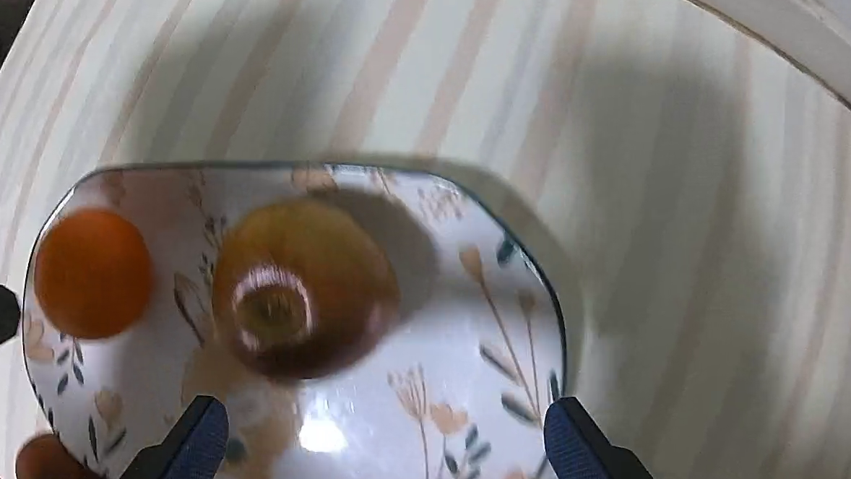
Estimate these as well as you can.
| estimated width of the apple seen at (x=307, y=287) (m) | 0.058 |
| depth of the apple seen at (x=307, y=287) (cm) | 12.5 |
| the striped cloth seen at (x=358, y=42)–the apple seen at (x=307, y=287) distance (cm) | 13.6 |
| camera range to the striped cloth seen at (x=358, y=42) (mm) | 194 |
